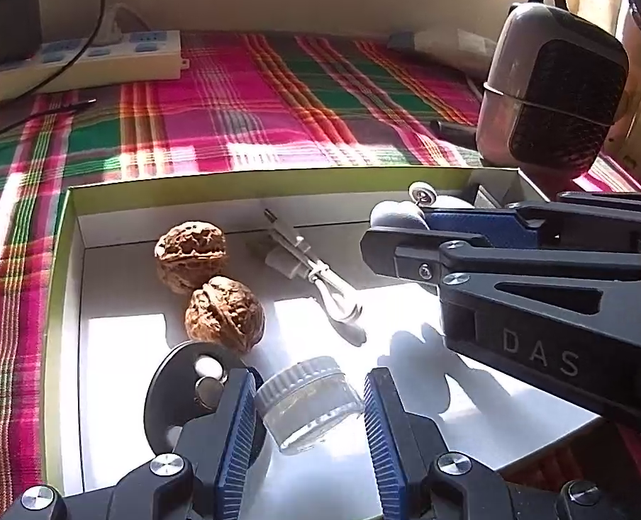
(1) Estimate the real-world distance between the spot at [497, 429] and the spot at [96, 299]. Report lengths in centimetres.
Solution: 17.1 cm
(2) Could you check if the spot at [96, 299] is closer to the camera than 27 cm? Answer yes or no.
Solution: yes
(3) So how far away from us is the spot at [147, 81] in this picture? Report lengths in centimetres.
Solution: 31.9 cm
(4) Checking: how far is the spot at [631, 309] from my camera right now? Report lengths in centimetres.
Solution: 6.9 cm
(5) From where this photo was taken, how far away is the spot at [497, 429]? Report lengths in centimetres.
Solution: 15.4 cm
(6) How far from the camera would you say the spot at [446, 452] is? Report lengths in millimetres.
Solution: 78 mm
